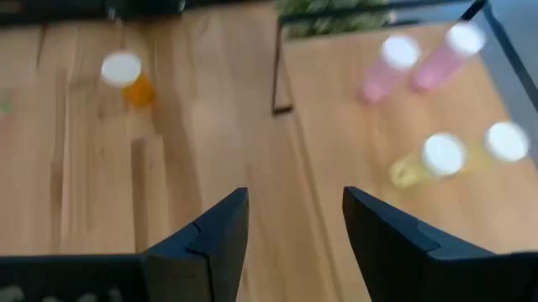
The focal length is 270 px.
> If you slide a sheet of paper up over the printed photo from its bottom edge, which of the cap at pixel [507, 138] or the pink bottle at pixel [464, 43] gets hidden first?
a) the cap
b) the pink bottle
a)
> Taking the top-left corner as the origin, which would have the minimum y pixel coordinate, the cap at pixel [507, 138] or the pink bottle at pixel [464, 43]?
a) the pink bottle
b) the cap
a)
